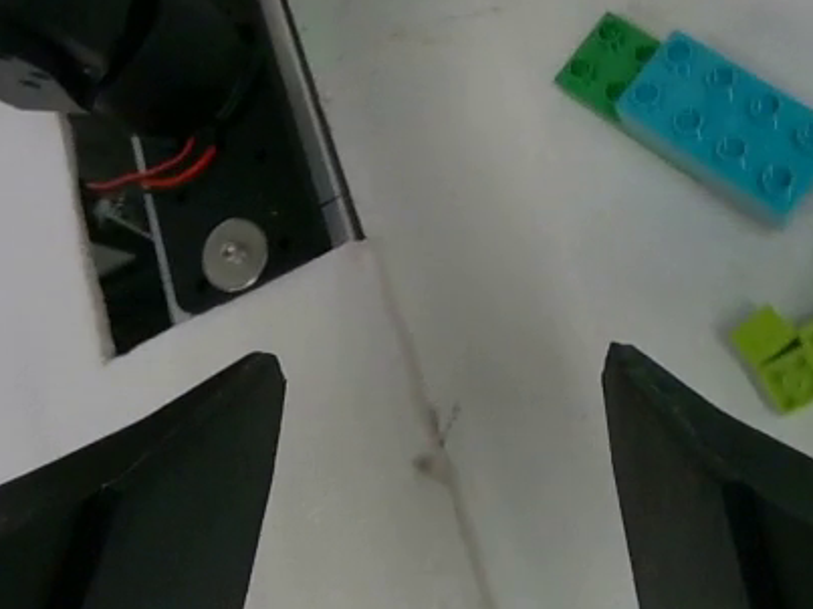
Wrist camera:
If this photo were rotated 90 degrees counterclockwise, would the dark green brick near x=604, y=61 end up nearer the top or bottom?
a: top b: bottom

a: top

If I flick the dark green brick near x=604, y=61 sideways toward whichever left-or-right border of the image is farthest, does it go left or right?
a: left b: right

a: left

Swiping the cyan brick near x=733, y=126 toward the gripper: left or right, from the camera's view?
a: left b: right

a: left

